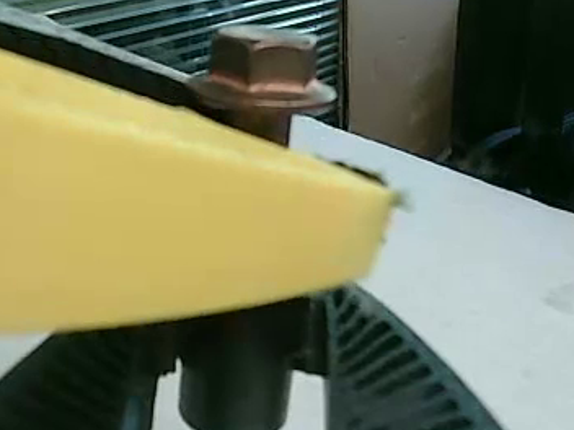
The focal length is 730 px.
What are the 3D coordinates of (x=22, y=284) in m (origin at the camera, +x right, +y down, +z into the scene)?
(-0.027, 0.007, 0.074)

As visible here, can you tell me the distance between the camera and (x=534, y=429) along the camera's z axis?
0.298m

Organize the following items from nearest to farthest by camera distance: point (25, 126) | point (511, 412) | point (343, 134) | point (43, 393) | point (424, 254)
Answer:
point (25, 126) < point (43, 393) < point (511, 412) < point (424, 254) < point (343, 134)

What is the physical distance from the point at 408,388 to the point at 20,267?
5.4cm

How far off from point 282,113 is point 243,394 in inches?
1.89

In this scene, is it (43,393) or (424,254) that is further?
(424,254)

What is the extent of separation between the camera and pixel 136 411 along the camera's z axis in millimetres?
102

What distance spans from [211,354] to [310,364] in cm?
1.6

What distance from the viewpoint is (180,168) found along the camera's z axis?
0.084 meters

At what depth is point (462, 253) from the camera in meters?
0.409

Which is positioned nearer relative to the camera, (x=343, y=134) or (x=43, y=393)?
(x=43, y=393)

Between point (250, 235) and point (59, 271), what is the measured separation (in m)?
0.026

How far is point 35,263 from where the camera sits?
0.075 metres

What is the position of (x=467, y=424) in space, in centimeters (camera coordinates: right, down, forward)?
(2.2, 2.6, 9.5)

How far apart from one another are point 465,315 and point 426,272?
38 mm

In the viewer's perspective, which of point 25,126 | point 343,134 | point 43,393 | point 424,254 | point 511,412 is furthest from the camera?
point 343,134

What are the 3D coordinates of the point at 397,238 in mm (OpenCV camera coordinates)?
(62, 13, 421)

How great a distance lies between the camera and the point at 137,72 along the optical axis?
118mm

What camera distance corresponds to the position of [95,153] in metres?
0.076

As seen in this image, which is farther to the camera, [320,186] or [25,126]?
[320,186]

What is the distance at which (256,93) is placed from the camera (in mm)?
111

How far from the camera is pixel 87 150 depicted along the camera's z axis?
7.5 centimetres
